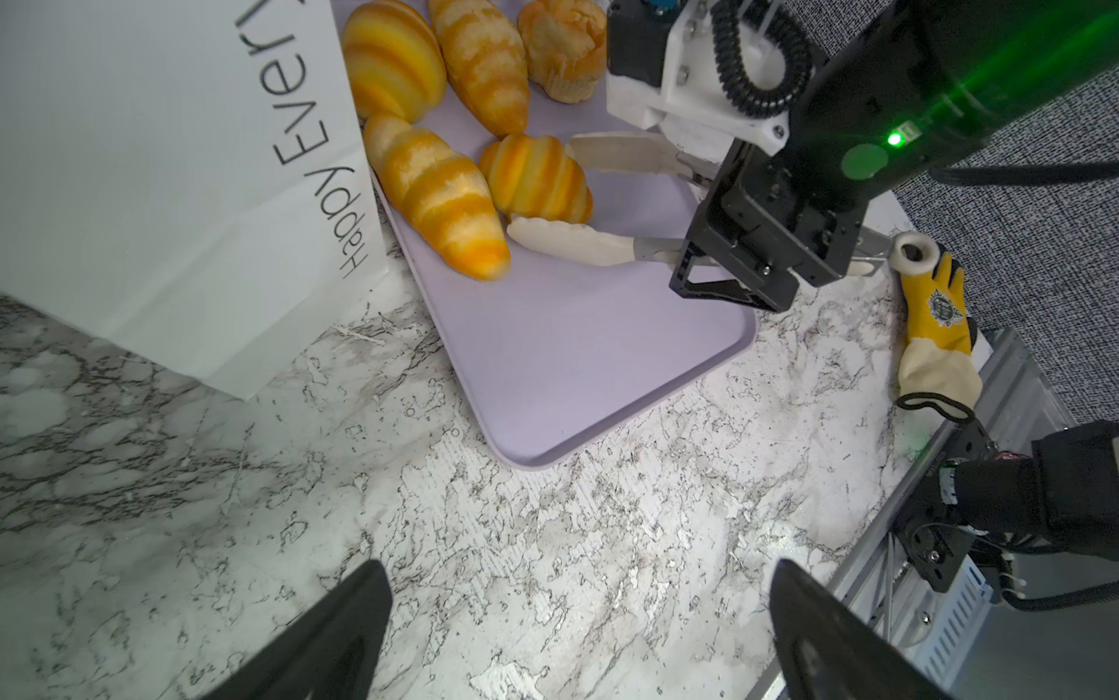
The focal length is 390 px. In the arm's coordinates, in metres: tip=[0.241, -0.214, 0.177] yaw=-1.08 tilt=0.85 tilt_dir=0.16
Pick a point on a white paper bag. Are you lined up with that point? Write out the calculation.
White paper bag: at (152, 152)
Spot straight below the gripper: (476, 533)
Offset right in the image ≈ -0.114 m
Offset up in the image ≈ 0.101 m
Image right, in the arm's axes = (cos(yaw), sin(yaw)) = (cos(-1.08), sin(-1.08)) = (0.471, -0.882)
Image up, in the arm's axes = (-sin(yaw), cos(yaw)) = (0.882, 0.471)
Move = offset right · image right + offset up · image up = -0.114 · (0.471, -0.882) + 0.101 · (0.882, 0.471) = (0.035, 0.148) m
Target = tip + move = (0.241, -0.214) + (0.035, 0.148) = (0.276, -0.066) m
Length of the move = √(0.035² + 0.148²) = 0.152 m
Lined up (within 0.02 m)? 0.152 ≥ 0.02, so no
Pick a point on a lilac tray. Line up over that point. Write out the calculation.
Lilac tray: at (576, 363)
Spot straight below the gripper: (476, 533)
Offset right in the image ≈ 0.066 m
Offset up in the image ≈ 0.110 m
Image right, in the arm's axes = (cos(yaw), sin(yaw)) = (cos(-1.08), sin(-1.08)) = (0.471, -0.882)
Image up, in the arm's axes = (-sin(yaw), cos(yaw)) = (0.882, 0.471)
Move = offset right · image right + offset up · image up = 0.066 · (0.471, -0.882) + 0.110 · (0.882, 0.471) = (0.128, -0.006) m
Target = tip + move = (0.241, -0.214) + (0.128, -0.006) = (0.369, -0.220) m
Length of the move = √(0.128² + (-0.006)²) = 0.128 m
Lined up to begin with (within 0.02 m)? 0.128 ≥ 0.02, so no
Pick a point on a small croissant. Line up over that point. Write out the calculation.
Small croissant: at (537, 175)
Spot straight below the gripper: (476, 533)
Offset right in the image ≈ 0.018 m
Offset up in the image ≈ 0.223 m
Image right, in the arm's axes = (cos(yaw), sin(yaw)) = (cos(-1.08), sin(-1.08)) = (0.471, -0.882)
Image up, in the arm's axes = (-sin(yaw), cos(yaw)) = (0.882, 0.471)
Move = offset right · image right + offset up · image up = 0.018 · (0.471, -0.882) + 0.223 · (0.882, 0.471) = (0.205, 0.089) m
Target = tip + move = (0.241, -0.214) + (0.205, 0.089) = (0.446, -0.125) m
Length of the move = √(0.205² + 0.089²) = 0.223 m
Lined up to begin with (within 0.02 m)? 0.223 ≥ 0.02, so no
